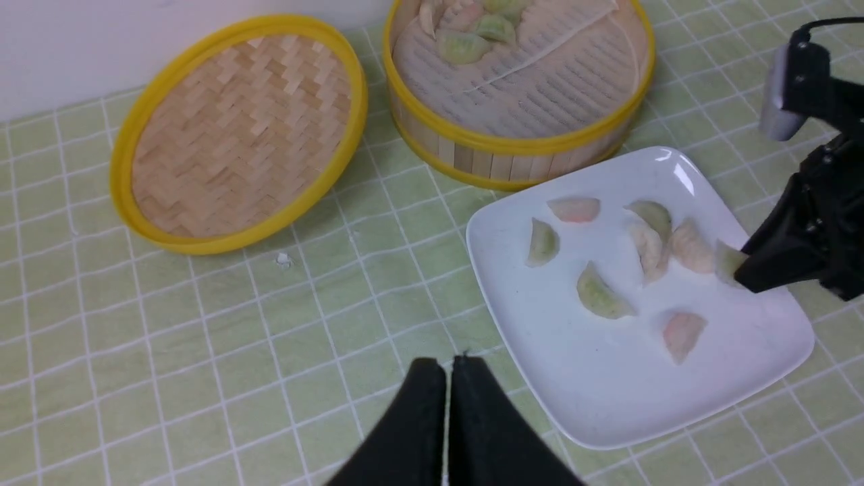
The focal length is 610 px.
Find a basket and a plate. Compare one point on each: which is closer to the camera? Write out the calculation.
Basket: at (238, 139), depth: about 59.8 cm
Plate: at (613, 390), depth: about 49.0 cm
Depths: 49.0 < 59.8
Closer: plate
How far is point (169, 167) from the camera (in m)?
0.594
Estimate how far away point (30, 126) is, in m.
0.630
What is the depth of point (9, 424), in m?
0.488
